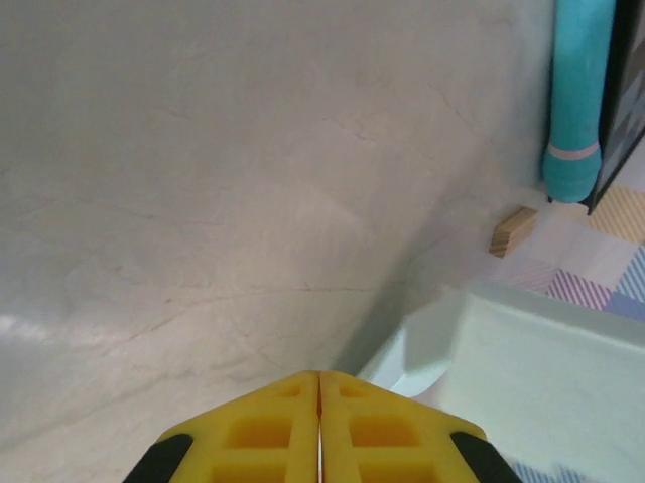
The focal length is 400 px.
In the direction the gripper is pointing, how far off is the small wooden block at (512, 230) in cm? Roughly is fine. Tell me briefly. 25 cm or so.
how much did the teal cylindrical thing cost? I can't tell its price from a photo.
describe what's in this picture A wrist-camera view shows closed yellow gripper fingers over a pale marbled surface, with a white tray-like container, a small wooden block, a teal cylindrical object and a patchwork-patterned cloth or mat on the right.
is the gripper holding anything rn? No, the yellow fingers are closed together with nothing visible between them.
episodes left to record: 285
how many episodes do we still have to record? There are 285 episodes left to record.
